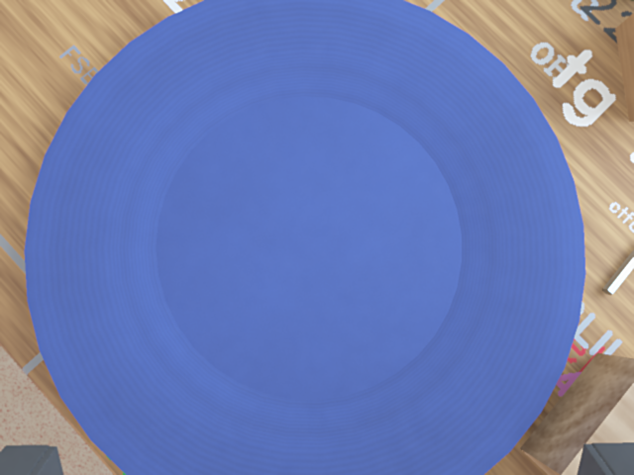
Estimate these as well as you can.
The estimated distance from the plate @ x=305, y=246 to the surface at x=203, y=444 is 95 mm.
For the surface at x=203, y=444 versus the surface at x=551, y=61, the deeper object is the surface at x=551, y=61.
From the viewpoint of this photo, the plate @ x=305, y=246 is 223 mm away.
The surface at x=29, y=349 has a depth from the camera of 216 mm.
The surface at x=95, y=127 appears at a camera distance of 217 mm.
